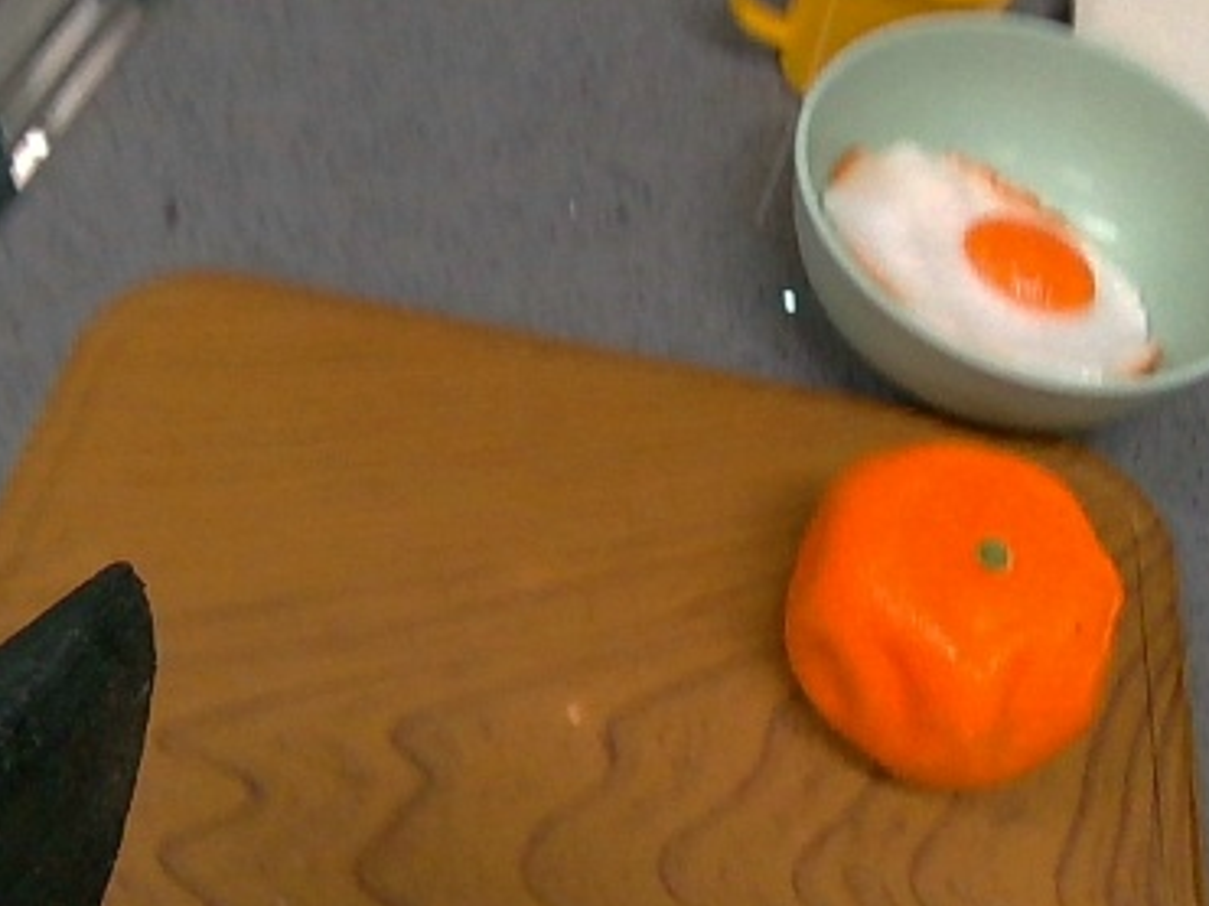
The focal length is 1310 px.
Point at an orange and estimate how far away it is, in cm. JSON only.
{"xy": [953, 598], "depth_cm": 26.3}
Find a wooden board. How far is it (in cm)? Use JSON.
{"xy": [506, 848], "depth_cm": 28.4}
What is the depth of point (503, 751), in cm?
29.5
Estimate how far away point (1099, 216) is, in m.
0.396
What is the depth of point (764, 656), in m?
0.314
